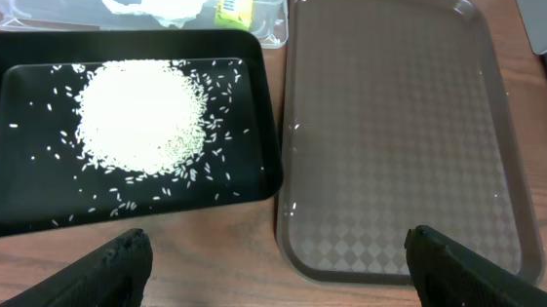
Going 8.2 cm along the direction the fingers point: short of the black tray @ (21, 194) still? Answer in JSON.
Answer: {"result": true}
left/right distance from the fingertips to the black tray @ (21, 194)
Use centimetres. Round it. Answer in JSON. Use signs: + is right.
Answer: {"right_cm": -23}
